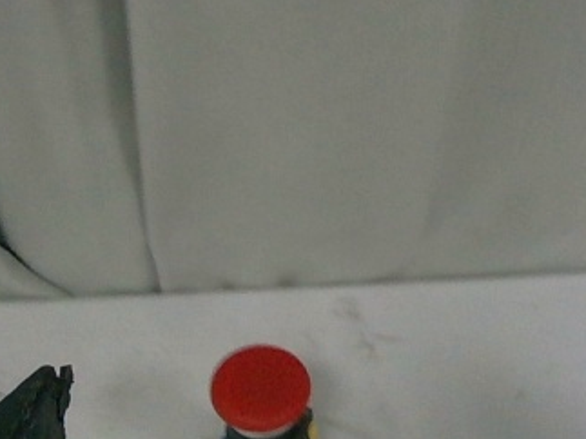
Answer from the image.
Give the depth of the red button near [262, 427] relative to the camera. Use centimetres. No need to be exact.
Approximately 26 centimetres
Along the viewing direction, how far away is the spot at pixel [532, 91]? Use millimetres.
Approximately 303 millimetres
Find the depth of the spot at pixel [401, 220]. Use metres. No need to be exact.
Approximately 0.36 metres
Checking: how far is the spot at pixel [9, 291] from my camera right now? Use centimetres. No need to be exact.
Approximately 38 centimetres
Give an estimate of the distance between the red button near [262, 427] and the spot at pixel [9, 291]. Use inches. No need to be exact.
Approximately 7 inches
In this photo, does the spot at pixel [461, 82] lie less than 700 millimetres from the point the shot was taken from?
Yep
